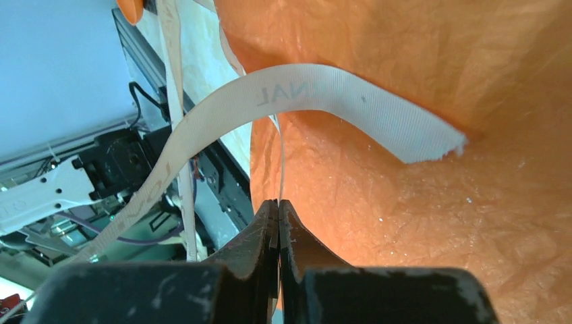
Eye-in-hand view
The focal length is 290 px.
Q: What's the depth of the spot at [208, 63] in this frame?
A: Maybe 307 mm.
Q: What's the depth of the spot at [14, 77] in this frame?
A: Maybe 534 mm.
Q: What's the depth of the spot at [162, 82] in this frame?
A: Maybe 484 mm.
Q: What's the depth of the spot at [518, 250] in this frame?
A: Maybe 101 mm.
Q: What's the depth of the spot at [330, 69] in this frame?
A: Maybe 126 mm.
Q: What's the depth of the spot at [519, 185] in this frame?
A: Maybe 90 mm.
